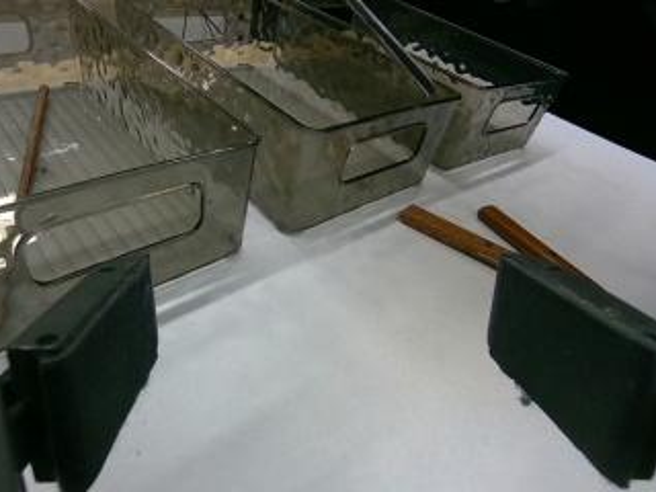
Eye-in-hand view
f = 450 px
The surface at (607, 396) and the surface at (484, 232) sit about 28.0 cm from each other.
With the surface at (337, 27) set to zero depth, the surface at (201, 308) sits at -17.7 cm.
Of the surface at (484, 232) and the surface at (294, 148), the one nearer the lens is the surface at (294, 148).
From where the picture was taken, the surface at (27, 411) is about 5.9 cm away.
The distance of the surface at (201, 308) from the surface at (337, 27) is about 30.1 cm.
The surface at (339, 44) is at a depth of 40.6 cm.
